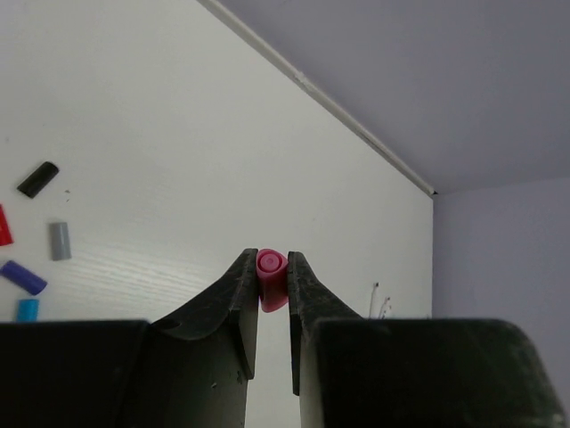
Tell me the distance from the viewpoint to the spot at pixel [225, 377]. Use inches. 2.7
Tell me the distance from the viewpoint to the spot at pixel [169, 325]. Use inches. 2.8
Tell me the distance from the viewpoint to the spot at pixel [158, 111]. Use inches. 14.0
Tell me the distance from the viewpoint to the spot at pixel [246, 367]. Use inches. 3.8
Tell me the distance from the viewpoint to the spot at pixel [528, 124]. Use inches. 22.9
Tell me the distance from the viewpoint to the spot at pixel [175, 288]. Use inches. 13.7
